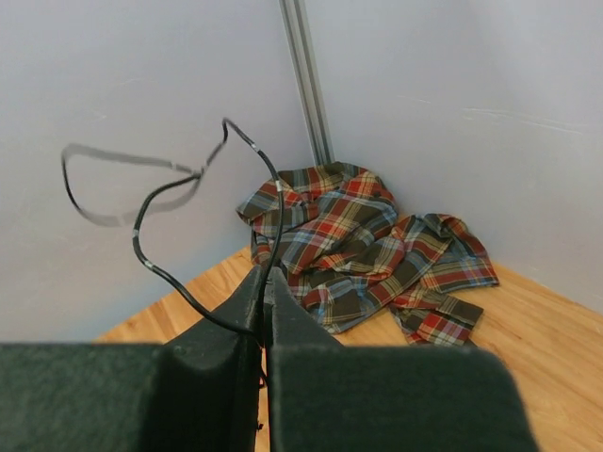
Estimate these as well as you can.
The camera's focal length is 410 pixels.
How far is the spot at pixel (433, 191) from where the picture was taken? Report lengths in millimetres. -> 652mm.
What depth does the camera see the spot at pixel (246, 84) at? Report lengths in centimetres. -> 70.0cm.
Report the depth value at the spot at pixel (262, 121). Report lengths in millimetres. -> 748mm.
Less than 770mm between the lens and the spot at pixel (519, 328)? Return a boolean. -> True
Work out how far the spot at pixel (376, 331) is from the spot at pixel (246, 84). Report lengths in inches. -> 18.2in.
